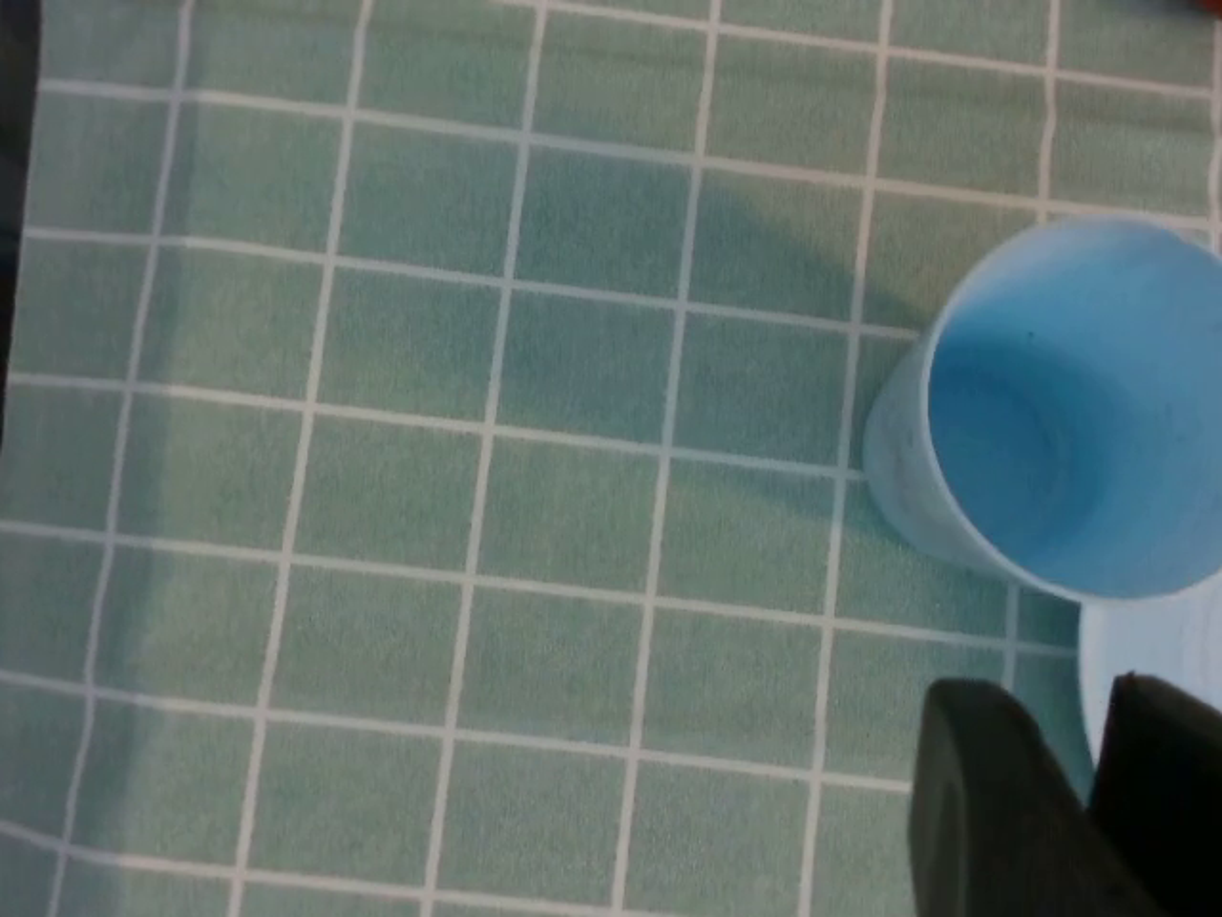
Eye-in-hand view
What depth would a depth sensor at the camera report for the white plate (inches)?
Looks like 13.1 inches.

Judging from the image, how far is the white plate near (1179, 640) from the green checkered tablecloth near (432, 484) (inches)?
About 8.6 inches.

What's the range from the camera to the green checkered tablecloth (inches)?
Close to 13.3 inches.

